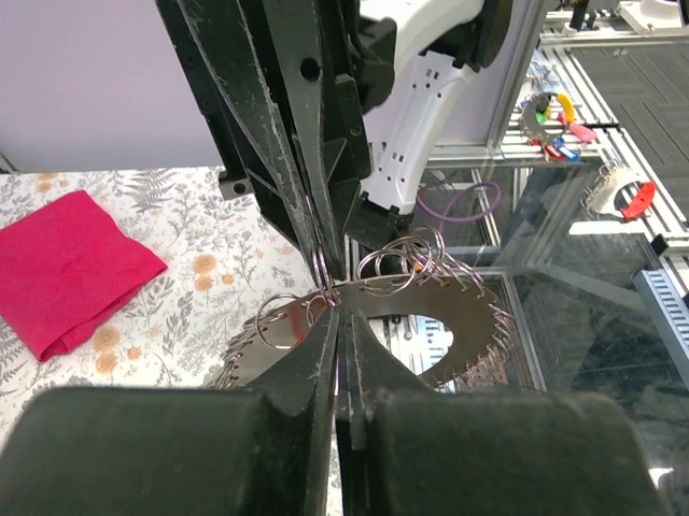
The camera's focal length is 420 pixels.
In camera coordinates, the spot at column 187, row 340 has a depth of 613 mm.
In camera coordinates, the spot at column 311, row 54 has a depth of 158 mm.
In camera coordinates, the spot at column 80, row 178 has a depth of 827 mm.
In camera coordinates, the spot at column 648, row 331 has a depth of 612 mm.
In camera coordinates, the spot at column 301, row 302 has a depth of 155 mm.
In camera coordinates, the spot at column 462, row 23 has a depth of 438 mm.
